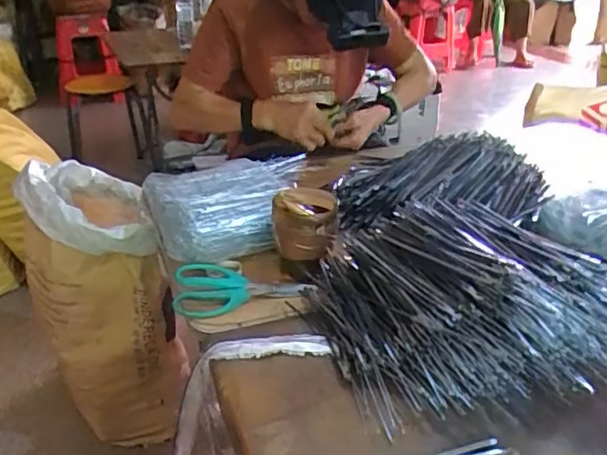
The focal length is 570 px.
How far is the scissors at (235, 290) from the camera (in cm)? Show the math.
Edges: (176, 292), (312, 288)
True size parallel to the image plane ≈ 17.7 cm
Apparent size = sqrt((312 - 176)^2 + (292 - 288)^2) = 136 px
Depth = focal length * true size / apparent size = 570 * 17.7 / 136 = 74.2 cm
